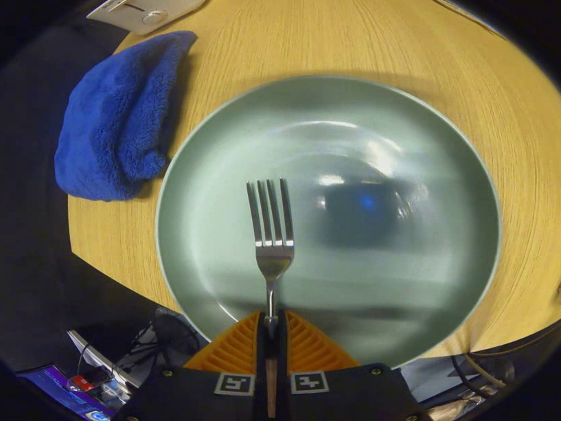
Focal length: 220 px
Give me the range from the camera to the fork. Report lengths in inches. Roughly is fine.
5
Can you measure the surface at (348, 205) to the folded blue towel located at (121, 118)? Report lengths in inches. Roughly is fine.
6
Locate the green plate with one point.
(213, 176)
